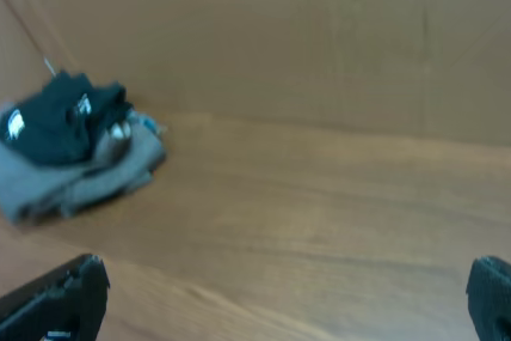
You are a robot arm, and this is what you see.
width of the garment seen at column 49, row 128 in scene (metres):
0.164
